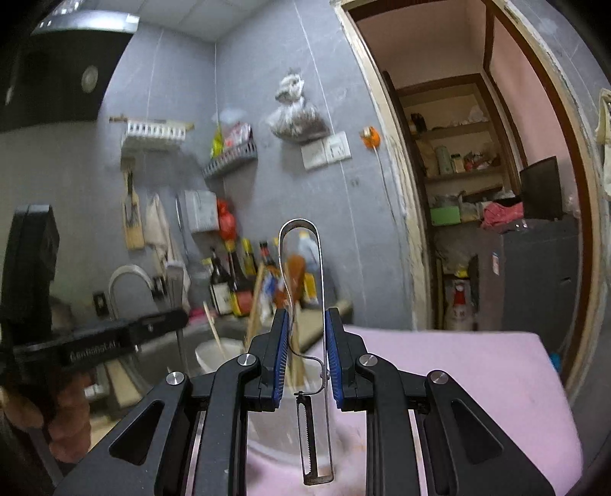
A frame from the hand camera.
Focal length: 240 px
Prompt: Now find how far the surface at 398,90 is from the surface at 435,80. In centimeters, please.
Response: The surface at 398,90 lies at a distance from the surface at 435,80 of about 36.4 centimetres.

Prompt: Less than 40 centimetres from the camera: is that where the surface at 265,297 is? Reply YES or NO.
Response: NO

Prompt: Which lies at the greater depth: the basket seen at 208,356 or the surface at 395,382?
Response: Comparing the surface at 395,382 and the basket seen at 208,356, the more distant object is the basket seen at 208,356.

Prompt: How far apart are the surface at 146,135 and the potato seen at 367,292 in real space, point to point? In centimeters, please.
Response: There isn't a potato in this view.

